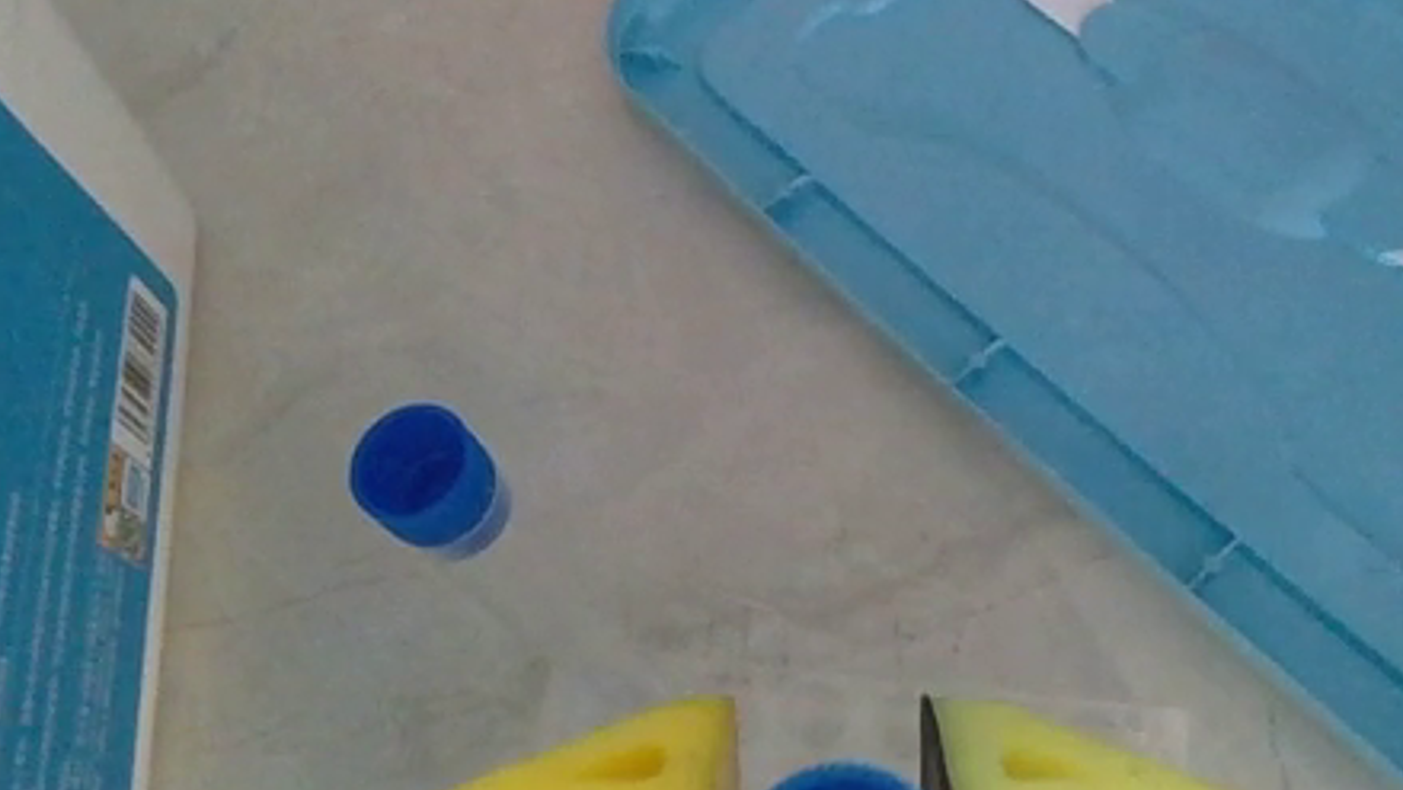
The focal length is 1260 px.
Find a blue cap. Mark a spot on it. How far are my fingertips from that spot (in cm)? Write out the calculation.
Where the fingertips would meet: at (829, 769), depth ≈ 9.3 cm
Blue cap: at (423, 481), depth ≈ 15.0 cm
Forward = object depth − fingertip depth = 15.0 − 9.3 = 5.7 cm
Right of the fingertips ≈ -4.8 cm
Down from the fingertips ≈ -1.3 cm
Straight-line distance = √(forward² + right² + down²) = √(5.7² + (-4.8)² + (-1.3)²) = 7.6 cm
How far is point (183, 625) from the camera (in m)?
0.31
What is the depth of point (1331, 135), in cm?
35.2
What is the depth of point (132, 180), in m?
0.33
